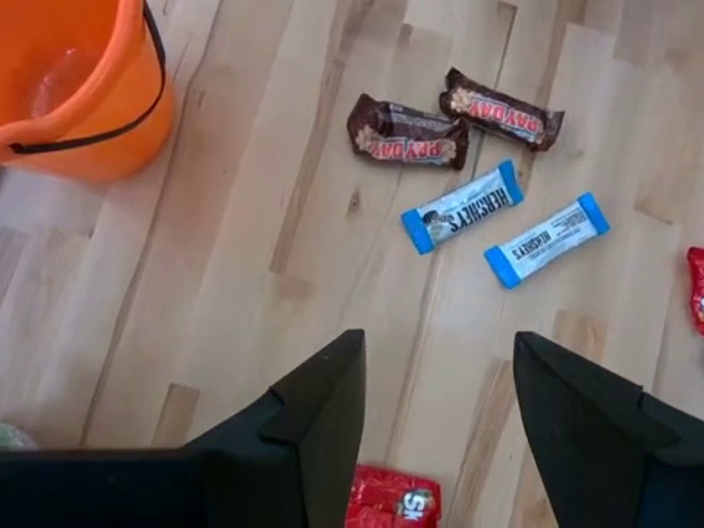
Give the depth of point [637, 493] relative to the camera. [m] 0.058 m.
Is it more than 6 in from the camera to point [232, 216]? Yes
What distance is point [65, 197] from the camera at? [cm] Maybe 37.3 cm.
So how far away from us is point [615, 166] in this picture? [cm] About 36.4 cm.
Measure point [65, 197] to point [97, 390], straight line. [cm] Roughly 14.5 cm.
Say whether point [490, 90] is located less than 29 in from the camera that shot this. Yes
